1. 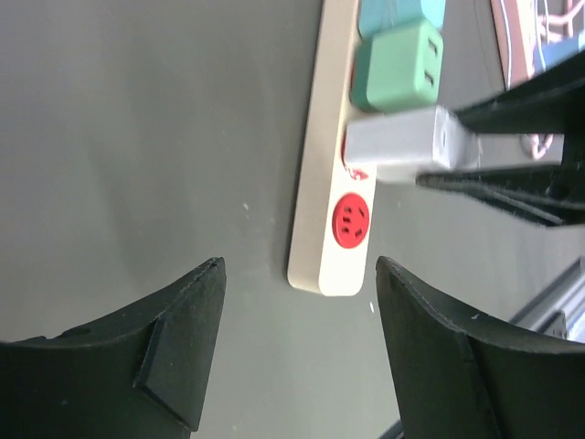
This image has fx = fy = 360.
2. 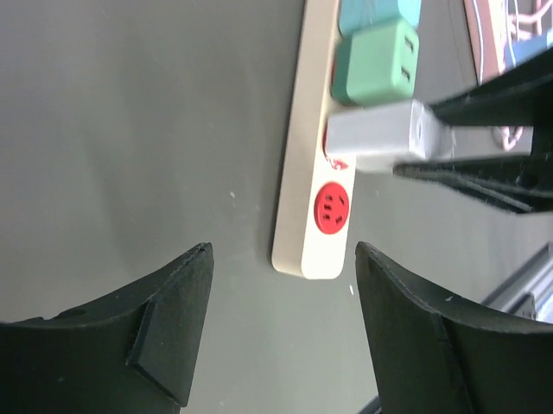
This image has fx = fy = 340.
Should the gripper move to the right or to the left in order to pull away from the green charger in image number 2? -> left
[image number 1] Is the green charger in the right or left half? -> right
